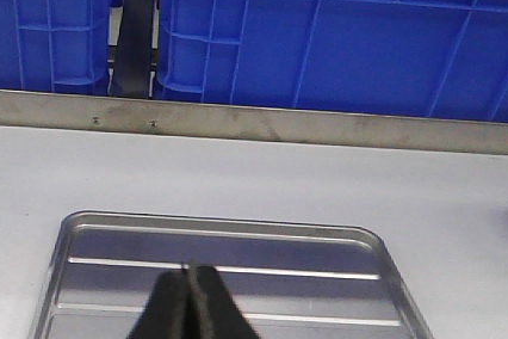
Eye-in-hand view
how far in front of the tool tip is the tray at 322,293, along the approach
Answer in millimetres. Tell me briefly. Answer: 238 millimetres from the fingertips.
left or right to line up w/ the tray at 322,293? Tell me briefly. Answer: right
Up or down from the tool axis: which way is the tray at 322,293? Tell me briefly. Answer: The gripper should go down.
